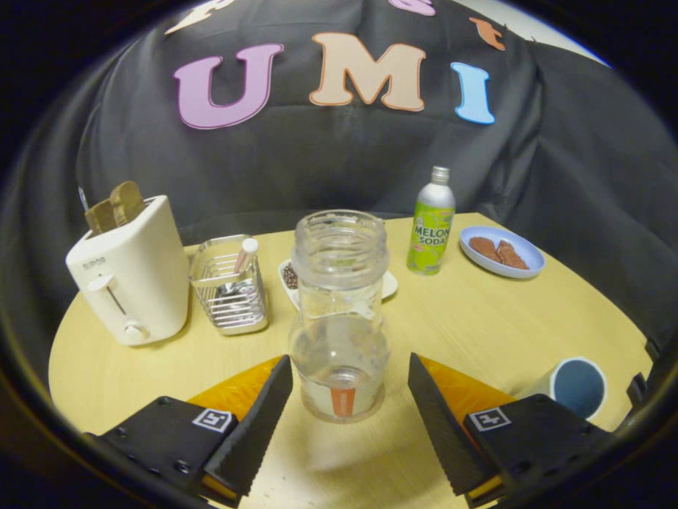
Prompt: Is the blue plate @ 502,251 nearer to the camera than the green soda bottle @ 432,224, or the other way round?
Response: the green soda bottle

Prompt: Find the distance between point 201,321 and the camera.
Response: about 28.9 centimeters

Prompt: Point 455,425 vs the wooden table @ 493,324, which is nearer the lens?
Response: point 455,425

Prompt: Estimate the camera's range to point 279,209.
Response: about 61.1 centimeters

